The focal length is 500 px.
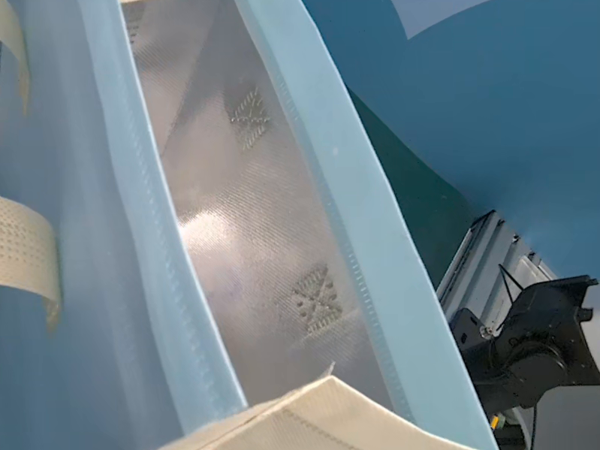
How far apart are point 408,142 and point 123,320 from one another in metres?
0.728

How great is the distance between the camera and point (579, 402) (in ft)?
2.279

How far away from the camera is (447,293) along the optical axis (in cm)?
64.4

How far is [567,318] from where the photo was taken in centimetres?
45.7

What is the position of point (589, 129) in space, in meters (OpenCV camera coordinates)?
(0.331, -0.104, 0.716)

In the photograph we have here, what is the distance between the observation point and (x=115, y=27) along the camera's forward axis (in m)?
0.129

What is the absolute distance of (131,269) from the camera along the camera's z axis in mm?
109

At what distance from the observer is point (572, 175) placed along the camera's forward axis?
29.35 inches

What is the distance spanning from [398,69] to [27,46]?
0.655 meters

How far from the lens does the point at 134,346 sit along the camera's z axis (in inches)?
4.24

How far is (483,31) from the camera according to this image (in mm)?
712

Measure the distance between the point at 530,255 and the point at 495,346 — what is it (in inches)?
12.65

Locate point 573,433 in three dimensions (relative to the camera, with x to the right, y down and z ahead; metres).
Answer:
(0.298, 0.225, 0.658)

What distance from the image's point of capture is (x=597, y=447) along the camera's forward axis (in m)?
0.672

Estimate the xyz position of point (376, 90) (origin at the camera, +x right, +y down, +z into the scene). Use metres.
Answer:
(0.099, -0.178, 0.791)

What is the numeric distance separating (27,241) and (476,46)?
2.255 ft

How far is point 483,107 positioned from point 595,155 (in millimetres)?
135
